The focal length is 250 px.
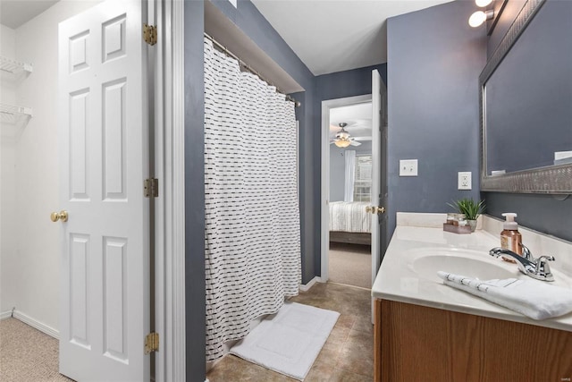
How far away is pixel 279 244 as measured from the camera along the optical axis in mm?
2217

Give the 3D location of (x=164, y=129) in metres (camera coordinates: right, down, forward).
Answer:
(-0.57, -0.29, 1.19)

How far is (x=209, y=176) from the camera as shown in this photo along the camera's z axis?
1.47m

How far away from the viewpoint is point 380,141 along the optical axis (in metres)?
2.20

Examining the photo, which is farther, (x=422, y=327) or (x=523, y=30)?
(x=523, y=30)

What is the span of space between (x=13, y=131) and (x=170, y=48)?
1.88m

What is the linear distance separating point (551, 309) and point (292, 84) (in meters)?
2.49

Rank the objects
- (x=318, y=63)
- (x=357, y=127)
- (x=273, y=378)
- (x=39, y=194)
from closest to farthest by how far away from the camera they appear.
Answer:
(x=273, y=378) < (x=39, y=194) < (x=318, y=63) < (x=357, y=127)

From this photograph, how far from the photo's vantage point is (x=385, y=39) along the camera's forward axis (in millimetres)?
2248

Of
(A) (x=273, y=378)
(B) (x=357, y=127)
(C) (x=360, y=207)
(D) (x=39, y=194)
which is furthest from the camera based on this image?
(B) (x=357, y=127)

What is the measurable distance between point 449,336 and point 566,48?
1.03 metres

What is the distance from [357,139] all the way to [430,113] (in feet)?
16.8

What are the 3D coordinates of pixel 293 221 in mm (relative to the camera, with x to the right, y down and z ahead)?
(73, 291, 2426)

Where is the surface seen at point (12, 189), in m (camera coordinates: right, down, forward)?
(-2.25, -0.01, 2.09)

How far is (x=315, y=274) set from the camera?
9.86ft

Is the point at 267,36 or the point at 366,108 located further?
the point at 366,108

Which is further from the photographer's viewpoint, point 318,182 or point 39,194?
point 318,182

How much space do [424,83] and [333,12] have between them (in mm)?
866

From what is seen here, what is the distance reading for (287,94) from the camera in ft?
9.21

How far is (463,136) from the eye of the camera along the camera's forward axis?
1.75 meters

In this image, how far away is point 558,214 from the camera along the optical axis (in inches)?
36.2

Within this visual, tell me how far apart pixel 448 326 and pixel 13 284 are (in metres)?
3.07

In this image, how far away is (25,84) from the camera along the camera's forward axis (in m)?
2.02
